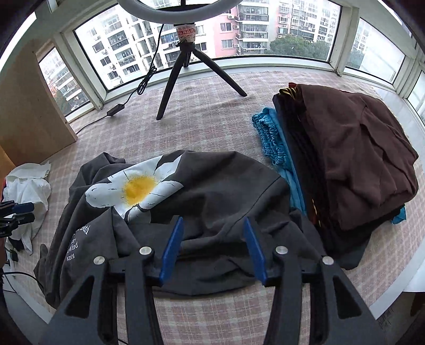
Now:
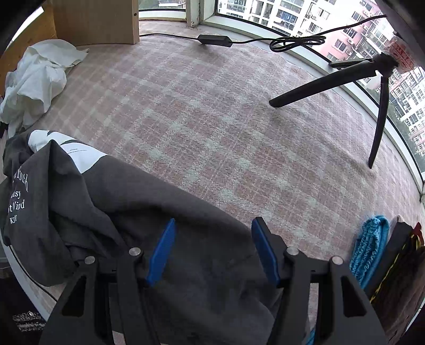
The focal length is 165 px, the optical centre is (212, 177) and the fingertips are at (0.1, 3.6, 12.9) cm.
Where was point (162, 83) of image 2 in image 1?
[104, 149]
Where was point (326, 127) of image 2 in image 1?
[195, 103]
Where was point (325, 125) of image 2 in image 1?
[194, 103]
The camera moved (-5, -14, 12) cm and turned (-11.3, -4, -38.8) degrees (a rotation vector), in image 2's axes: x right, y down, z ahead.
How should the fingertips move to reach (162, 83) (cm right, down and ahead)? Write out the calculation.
In image 1: (104, 149)
Lens distortion: too large to triangulate
Depth ≈ 20.0 cm
Right of the camera ≈ -7.1 cm
Down from the camera ≈ -13.5 cm
Offset = (right, down, depth) - fingertips = (-7.1, -13.5, 20.0) - (0.1, 3.6, 12.9) = (-7.2, -17.1, 7.1) cm
Between the fingers? no
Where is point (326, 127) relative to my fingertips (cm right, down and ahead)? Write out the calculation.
In image 1: (195, 103)
Lens distortion: large, but it mostly cancels out here
Corrected for the turn = (195, 103) rotated by (11.3, 4, 38.8) degrees = (272, 72)
Parallax in y = 72 - 127 = -55 px
Pixels from centre = 72 - 177 = -105 px
Depth = (focal length × move down - pixels from centre × move ahead) / parallax = (165 × (-14) - (-105) × 12) / (-55) = (-2310 - (-1260)) / (-55) = -1050 / (-55) = 19.1 cm
Right of the camera ≈ 16.7 cm
Down from the camera ≈ -7.4 cm
Offset = (right, down, depth) - fingertips = (16.7, -7.4, 19.1) - (0.1, 3.6, 12.9) = (16.6, -11.0, 6.2) cm
Between the fingers? no
